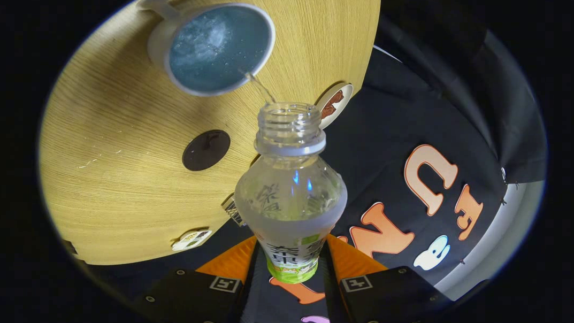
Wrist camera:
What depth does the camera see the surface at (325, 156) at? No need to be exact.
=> 69 centimetres
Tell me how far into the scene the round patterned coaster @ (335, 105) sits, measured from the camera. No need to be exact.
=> 53 centimetres
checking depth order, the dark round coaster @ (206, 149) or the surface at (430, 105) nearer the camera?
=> the dark round coaster @ (206, 149)
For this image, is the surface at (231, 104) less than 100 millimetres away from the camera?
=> no
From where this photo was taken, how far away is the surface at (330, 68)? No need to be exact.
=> 38 centimetres
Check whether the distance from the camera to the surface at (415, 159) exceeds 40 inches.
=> no
